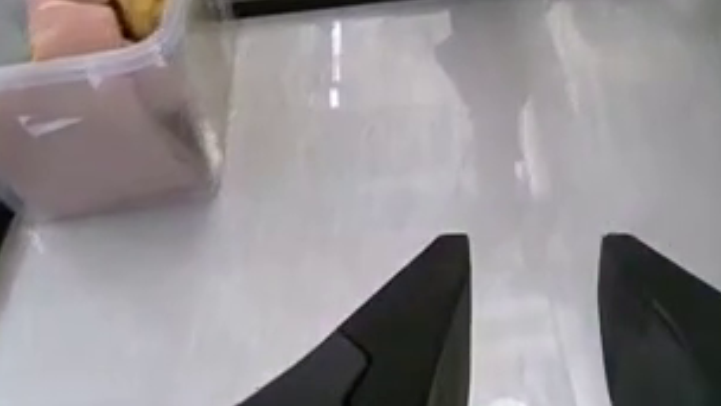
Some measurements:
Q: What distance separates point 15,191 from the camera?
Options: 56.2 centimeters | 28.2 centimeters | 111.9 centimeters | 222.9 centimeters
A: 56.2 centimeters
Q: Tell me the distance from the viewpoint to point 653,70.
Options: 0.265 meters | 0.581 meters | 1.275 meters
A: 0.581 meters
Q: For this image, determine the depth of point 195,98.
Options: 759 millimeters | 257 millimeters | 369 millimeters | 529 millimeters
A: 529 millimeters
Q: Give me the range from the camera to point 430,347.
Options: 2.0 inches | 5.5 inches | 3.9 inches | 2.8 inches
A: 2.8 inches
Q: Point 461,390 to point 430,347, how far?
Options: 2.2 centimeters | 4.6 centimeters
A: 2.2 centimeters
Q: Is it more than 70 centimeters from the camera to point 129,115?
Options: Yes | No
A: No
